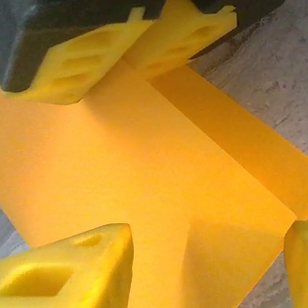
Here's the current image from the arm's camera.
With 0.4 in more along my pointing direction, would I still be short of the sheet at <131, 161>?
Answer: yes
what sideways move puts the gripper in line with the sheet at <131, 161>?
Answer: left 2.2 cm
